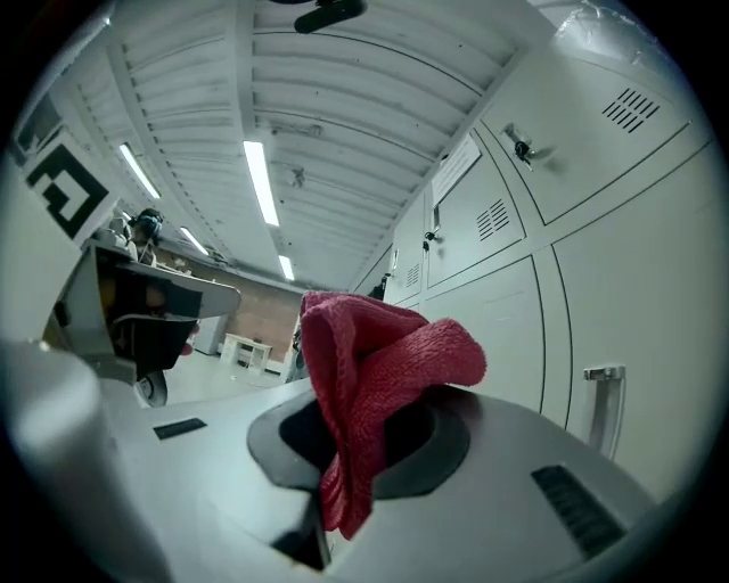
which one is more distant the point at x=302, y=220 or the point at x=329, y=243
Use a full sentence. Between the point at x=329, y=243 and the point at x=302, y=220, the one that lies farther from the camera is the point at x=329, y=243.
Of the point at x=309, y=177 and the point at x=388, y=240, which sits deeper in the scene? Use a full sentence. Looking at the point at x=309, y=177 and the point at x=388, y=240, the one further back is the point at x=388, y=240.
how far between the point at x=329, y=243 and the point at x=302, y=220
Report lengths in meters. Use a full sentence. As the crow flies, the point at x=329, y=243 to the point at x=302, y=220 is 0.64 m.
